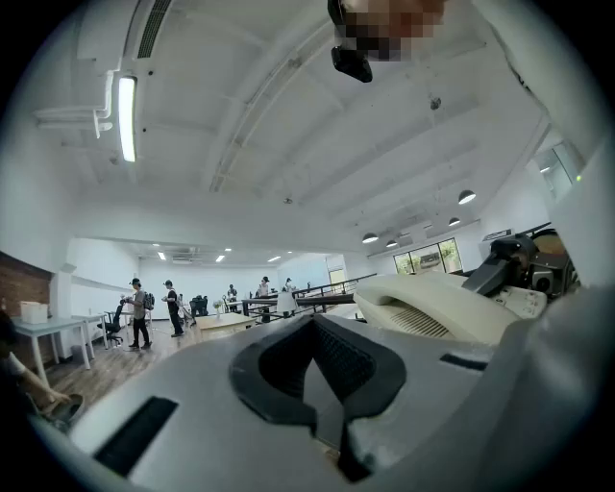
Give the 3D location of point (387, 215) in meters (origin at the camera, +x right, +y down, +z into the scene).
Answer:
(3.384, -1.253, 5.732)

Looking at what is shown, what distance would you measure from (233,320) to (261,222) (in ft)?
8.035

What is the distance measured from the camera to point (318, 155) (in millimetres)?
2873

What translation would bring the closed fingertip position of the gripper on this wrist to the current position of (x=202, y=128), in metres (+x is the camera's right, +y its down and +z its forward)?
(-1.584, -1.782, 1.396)

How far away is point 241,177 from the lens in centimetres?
289.2

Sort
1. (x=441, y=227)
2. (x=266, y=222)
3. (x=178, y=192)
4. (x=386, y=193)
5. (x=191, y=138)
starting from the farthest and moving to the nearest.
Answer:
1. (x=441, y=227)
2. (x=386, y=193)
3. (x=266, y=222)
4. (x=178, y=192)
5. (x=191, y=138)

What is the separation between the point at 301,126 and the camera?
2.140 metres

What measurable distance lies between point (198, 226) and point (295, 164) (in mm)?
2414

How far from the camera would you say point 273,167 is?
290.5 cm

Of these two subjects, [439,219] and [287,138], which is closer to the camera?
[287,138]

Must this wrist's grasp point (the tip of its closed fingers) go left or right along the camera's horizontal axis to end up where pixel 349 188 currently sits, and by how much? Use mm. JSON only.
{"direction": "right", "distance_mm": 1206}

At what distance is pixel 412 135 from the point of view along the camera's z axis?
231.2cm

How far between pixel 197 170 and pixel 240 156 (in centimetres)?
88.9

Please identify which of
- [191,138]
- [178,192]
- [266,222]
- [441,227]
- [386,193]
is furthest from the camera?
[441,227]

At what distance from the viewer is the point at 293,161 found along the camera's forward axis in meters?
2.862

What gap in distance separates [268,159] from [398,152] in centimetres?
306.3

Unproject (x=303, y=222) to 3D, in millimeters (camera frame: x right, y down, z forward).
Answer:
(-188, -737, 4717)

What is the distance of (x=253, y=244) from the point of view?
335.2cm

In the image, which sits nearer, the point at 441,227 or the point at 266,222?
the point at 266,222

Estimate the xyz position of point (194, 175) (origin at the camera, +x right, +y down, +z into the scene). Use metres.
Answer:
(-2.261, -1.378, 2.275)

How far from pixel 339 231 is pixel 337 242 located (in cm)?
58.9

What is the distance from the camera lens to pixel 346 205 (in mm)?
4963

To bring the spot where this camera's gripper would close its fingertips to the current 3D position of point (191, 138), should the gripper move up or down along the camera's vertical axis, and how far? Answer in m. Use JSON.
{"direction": "up", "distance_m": 1.703}

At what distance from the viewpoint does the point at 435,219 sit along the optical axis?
5.584m

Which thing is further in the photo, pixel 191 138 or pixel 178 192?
pixel 178 192

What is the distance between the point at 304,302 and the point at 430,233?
722.8cm

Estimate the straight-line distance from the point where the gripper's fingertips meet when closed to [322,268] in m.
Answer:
5.851
